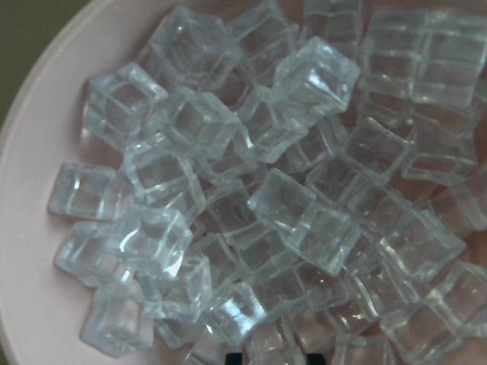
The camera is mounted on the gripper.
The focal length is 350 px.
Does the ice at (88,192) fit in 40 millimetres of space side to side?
Yes
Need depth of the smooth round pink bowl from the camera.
124 millimetres
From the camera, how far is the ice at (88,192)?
131 millimetres
